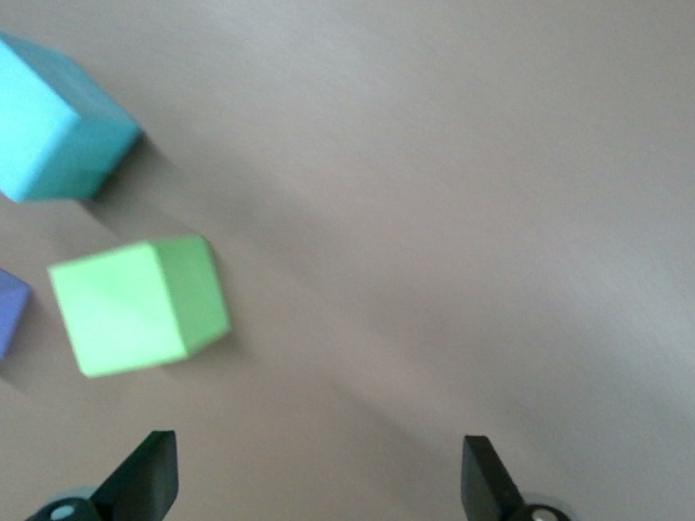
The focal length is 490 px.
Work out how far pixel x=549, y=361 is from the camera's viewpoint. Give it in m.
0.28 metres
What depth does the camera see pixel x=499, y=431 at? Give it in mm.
293 millimetres
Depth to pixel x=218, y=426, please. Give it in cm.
32 centimetres
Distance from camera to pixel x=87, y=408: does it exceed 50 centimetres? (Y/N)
N
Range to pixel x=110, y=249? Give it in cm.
31 centimetres
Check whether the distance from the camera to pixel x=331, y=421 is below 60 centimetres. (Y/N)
Y
